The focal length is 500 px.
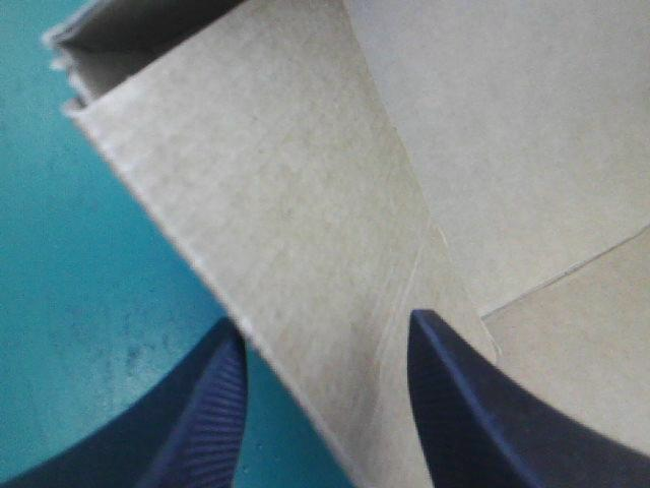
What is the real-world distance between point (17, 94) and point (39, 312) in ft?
0.390

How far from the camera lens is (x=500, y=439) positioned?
0.222 ft

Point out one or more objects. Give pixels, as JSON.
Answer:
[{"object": "wall", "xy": [295, 235]}]

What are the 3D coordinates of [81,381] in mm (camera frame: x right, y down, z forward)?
(-125, 85, 266)

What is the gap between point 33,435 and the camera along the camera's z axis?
26.6 centimetres

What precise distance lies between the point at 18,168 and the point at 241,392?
0.228 m

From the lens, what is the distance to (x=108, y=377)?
0.870 ft

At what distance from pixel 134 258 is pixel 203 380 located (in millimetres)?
197

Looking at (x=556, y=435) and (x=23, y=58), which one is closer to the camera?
(x=556, y=435)

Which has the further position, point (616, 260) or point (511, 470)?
point (616, 260)

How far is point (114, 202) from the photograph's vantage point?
0.270m

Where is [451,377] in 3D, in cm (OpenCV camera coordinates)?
(2.2, 2.7, 8.6)

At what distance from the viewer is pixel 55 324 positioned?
26.8 centimetres

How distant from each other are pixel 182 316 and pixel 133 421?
0.196 metres

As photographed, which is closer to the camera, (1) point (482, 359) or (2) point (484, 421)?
(2) point (484, 421)

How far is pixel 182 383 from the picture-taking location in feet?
0.284

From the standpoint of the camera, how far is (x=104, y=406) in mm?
264

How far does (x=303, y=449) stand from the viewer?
0.844 feet
